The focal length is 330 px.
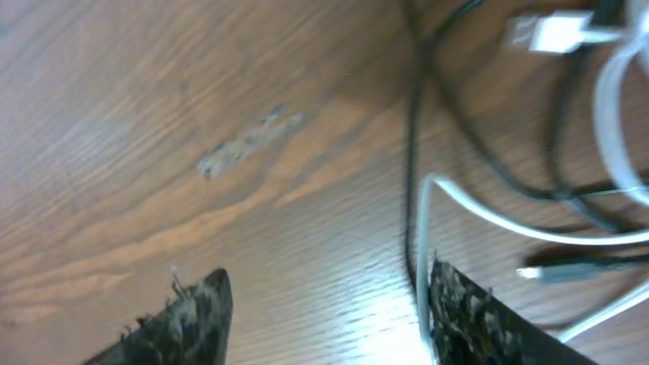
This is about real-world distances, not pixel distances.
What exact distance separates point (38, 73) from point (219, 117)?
18.4 cm

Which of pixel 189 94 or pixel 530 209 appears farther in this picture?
pixel 189 94

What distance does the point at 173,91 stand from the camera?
223mm

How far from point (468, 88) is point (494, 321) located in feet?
0.413

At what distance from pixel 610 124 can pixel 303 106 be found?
0.146 m

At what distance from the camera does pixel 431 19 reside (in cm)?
16.3

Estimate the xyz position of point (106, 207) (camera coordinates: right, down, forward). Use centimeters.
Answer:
(-17.2, 1.9, 25.9)

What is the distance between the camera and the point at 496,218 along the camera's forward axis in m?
0.163

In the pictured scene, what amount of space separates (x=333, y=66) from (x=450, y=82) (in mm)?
62

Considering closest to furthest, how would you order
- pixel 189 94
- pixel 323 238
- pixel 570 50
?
pixel 570 50 → pixel 323 238 → pixel 189 94

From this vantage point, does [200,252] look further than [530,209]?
Yes

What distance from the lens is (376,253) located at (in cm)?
18.7

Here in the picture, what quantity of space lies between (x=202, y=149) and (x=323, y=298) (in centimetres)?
12.4

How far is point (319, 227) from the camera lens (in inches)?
7.77

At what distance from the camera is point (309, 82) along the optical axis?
0.620ft

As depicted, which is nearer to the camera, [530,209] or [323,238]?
[530,209]

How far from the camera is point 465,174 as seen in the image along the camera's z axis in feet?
0.544

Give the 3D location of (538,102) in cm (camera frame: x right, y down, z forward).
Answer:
(9.8, -3.7, 15.2)

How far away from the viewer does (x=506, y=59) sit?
0.505 feet

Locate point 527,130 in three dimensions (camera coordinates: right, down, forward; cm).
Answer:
(9.5, -2.4, 15.4)

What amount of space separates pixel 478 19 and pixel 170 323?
0.173 metres

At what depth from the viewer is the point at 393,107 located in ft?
0.572

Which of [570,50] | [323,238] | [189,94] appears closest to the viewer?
[570,50]
